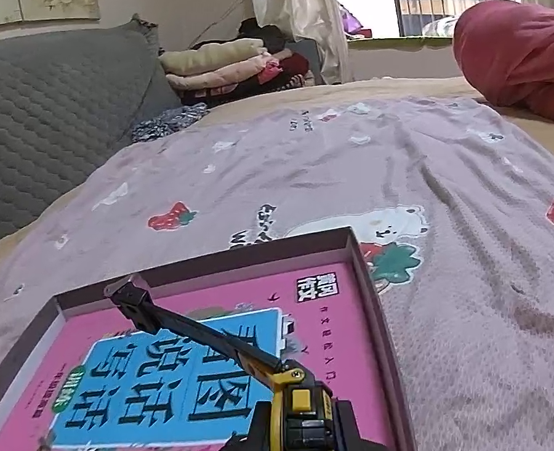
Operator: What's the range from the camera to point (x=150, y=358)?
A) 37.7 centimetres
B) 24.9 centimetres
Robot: B
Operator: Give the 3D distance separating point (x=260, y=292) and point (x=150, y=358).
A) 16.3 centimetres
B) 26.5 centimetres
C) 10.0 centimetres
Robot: C
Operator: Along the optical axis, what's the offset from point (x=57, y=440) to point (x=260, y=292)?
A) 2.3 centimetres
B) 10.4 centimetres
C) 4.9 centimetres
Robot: B
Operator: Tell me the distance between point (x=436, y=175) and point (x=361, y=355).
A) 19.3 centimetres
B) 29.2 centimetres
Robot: B
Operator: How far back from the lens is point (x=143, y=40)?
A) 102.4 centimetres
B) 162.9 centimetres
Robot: B
